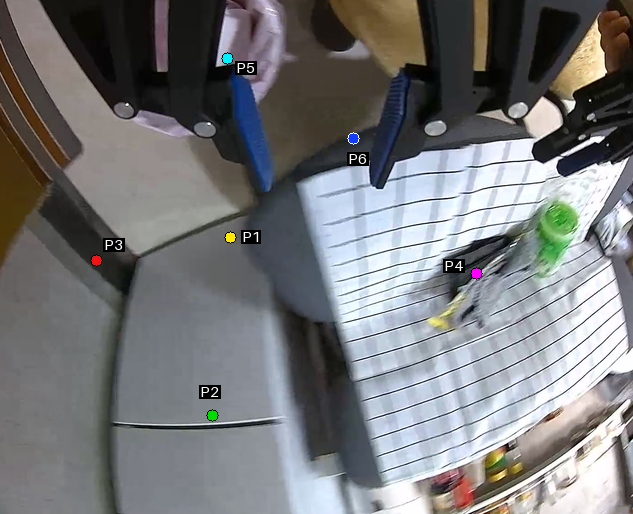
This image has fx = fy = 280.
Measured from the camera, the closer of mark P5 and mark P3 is mark P5.
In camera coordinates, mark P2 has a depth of 49 cm.
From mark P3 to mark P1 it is 51 cm.
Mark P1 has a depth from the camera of 80 cm.
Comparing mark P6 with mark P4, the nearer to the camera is mark P6.
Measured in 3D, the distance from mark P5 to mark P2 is 66 cm.
